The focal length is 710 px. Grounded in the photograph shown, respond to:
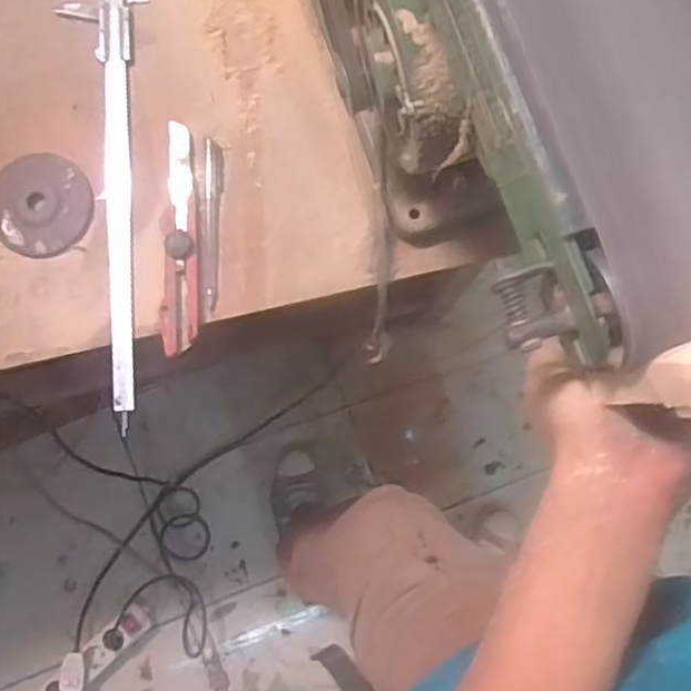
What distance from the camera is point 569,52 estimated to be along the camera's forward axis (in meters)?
0.32

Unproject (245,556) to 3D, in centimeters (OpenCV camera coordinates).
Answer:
(-18.0, 37.9, 124.6)

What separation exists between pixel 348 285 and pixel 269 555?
2.615 ft

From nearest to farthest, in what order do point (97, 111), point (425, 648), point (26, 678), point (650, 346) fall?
point (650, 346)
point (425, 648)
point (97, 111)
point (26, 678)

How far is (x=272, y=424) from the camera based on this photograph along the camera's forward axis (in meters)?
1.26

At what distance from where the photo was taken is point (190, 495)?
1.23 m

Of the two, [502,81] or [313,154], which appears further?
[313,154]

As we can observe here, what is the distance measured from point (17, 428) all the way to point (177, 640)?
1.533 ft

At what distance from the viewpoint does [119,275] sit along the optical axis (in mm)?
585

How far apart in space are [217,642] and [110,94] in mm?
957

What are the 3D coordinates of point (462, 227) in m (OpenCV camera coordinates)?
(0.094, -0.095, 0.579)

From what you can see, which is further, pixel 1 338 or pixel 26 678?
pixel 26 678

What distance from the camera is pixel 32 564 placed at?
4.002 ft

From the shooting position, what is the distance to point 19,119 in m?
0.60

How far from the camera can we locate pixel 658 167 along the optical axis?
313mm

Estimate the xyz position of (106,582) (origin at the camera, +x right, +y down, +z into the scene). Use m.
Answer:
(-0.427, 0.423, 1.226)

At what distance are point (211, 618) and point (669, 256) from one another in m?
1.10

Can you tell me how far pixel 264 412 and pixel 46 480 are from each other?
0.40 metres

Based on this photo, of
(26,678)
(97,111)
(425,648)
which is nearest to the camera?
(425,648)

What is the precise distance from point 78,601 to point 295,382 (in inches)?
21.24

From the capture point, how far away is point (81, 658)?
1.17 meters

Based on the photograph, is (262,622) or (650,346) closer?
(650,346)

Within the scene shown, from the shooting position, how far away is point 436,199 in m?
0.57
